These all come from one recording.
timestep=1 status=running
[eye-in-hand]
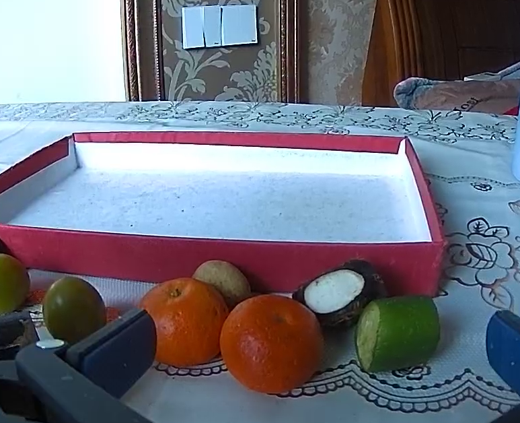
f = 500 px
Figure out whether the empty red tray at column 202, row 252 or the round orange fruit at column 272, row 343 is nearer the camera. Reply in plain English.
It's the round orange fruit.
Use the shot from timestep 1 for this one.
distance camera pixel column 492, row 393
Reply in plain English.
The depth is 18.6 centimetres.
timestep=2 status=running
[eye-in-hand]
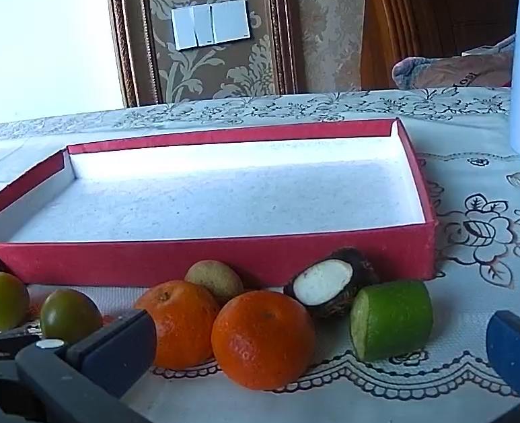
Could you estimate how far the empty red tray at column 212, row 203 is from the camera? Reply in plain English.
Around 37.3 centimetres.
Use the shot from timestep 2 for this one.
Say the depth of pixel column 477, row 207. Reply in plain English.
Maybe 31.3 centimetres.
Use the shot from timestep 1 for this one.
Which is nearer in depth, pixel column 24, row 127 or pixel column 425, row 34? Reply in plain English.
Pixel column 24, row 127 is closest.
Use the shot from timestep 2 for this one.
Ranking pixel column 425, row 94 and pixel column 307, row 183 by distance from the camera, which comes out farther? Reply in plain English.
Pixel column 425, row 94 lies farther out.
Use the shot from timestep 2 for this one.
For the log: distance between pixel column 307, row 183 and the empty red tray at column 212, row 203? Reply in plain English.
Approximately 7.3 centimetres.
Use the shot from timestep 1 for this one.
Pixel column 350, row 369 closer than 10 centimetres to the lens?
Nope.
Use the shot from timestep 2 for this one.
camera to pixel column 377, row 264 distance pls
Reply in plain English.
24.6 centimetres from the camera.
